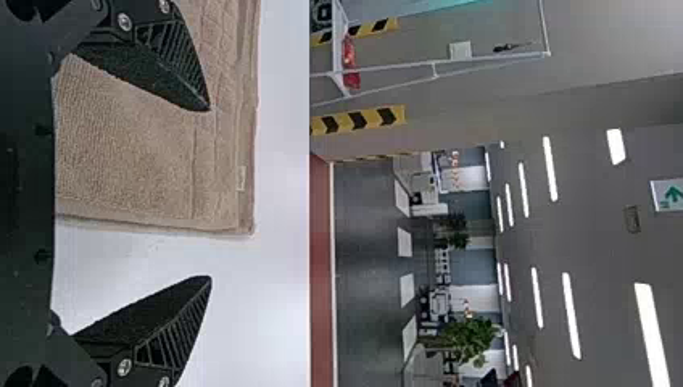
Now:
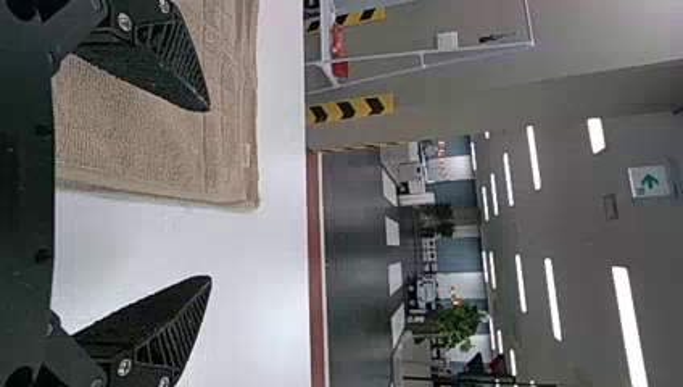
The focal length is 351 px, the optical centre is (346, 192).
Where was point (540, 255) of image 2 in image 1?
[557, 268]
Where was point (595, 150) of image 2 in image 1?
[615, 161]
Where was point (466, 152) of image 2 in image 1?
[480, 162]
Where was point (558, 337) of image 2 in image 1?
[577, 355]
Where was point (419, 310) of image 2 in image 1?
[431, 323]
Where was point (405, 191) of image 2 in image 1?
[417, 201]
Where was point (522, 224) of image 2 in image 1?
[538, 237]
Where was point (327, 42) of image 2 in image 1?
[339, 53]
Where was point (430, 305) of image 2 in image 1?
[443, 318]
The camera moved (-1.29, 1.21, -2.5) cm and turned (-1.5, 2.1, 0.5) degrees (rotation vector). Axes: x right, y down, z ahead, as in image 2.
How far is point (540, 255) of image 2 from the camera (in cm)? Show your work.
Same point in image 1: (557, 268)
Lens distortion: small
Corrected for the turn = (557, 268) rotated by (1.5, -2.1, -0.5) degrees = (539, 255)
Disparity in x = 539 - 540 = -1 px, too small to triangulate
Depth ≈ 617.9 cm
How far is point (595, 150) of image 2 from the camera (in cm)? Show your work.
Same point in image 1: (615, 161)
Lens distortion: small
Corrected for the turn = (615, 161) rotated by (1.5, -2.1, -0.5) degrees = (596, 150)
Disparity in x = 596 - 595 = 1 px, too small to triangulate
Depth ≈ 359.7 cm
